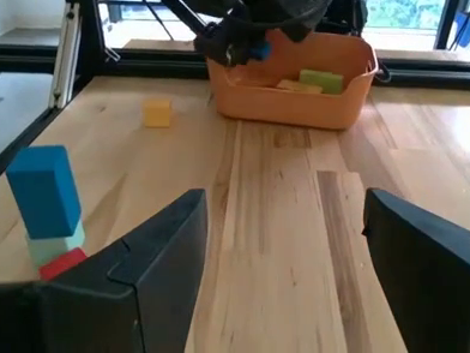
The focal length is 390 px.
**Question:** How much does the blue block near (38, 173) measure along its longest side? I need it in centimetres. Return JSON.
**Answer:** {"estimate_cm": 6.6}

